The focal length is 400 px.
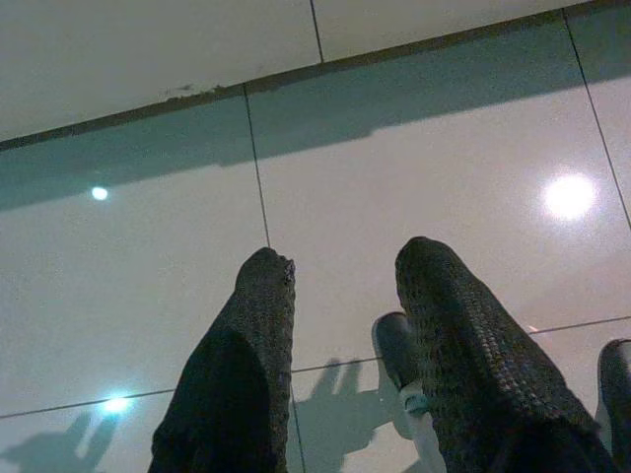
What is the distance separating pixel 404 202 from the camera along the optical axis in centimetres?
66.4

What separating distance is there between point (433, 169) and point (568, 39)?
0.315 m

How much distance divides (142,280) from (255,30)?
0.445 metres

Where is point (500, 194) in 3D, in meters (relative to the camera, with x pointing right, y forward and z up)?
(0.294, 0.651, 0.067)

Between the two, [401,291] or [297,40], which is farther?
[297,40]

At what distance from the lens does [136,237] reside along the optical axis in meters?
0.700

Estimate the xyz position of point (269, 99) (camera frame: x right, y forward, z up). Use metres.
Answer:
(-0.087, 0.709, 0.242)

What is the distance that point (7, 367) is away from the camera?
2.307 ft

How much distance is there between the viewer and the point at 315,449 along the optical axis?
2.042 feet

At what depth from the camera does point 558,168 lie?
64.7cm

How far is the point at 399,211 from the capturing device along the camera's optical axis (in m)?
0.663

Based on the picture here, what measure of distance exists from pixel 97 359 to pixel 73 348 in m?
0.048

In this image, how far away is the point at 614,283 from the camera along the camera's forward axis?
2.007ft

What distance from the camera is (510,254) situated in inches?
25.00

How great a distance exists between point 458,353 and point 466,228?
62.4 cm
